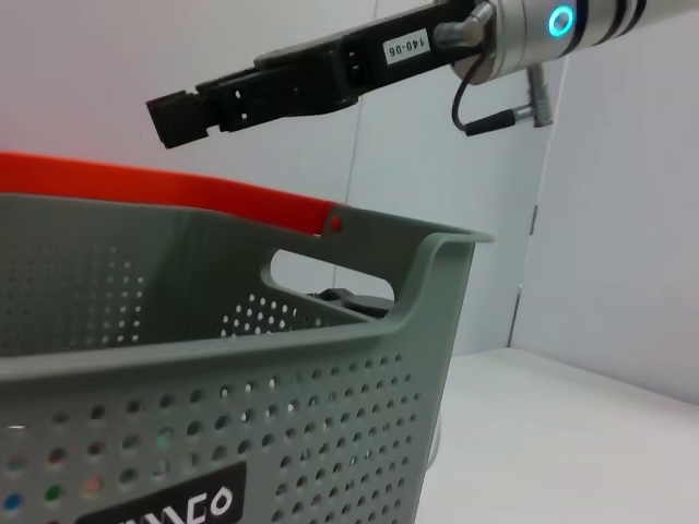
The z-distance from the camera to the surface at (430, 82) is 27.7 in.
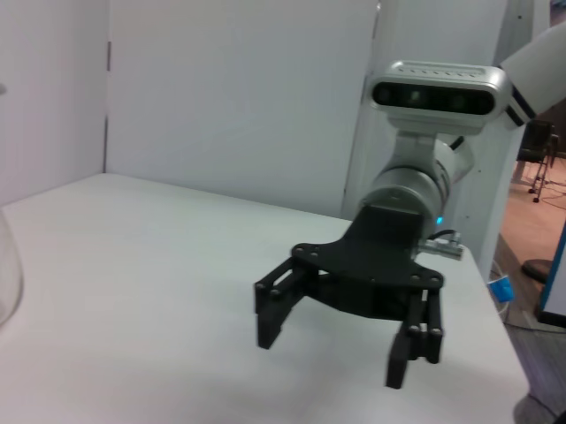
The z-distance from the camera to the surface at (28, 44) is 26.1 in.
